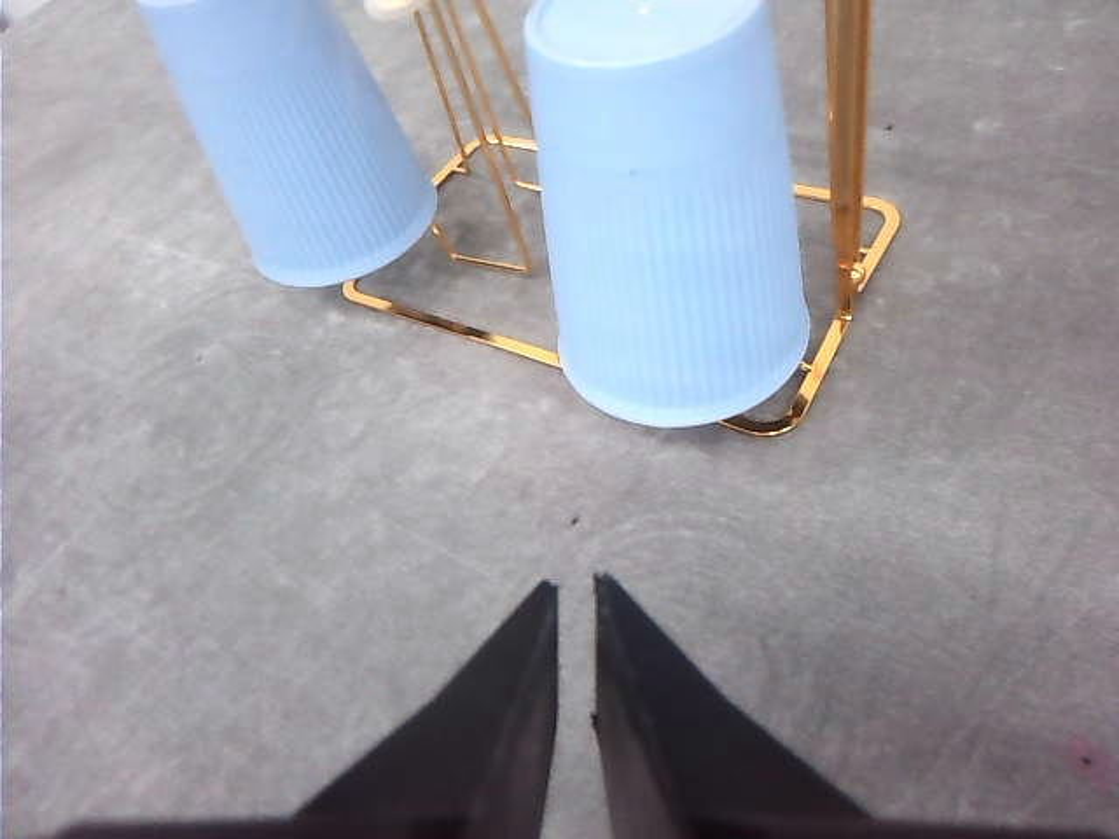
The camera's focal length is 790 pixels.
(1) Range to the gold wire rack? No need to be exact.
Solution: 22 centimetres
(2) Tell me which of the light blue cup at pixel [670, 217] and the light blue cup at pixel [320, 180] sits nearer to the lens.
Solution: the light blue cup at pixel [670, 217]
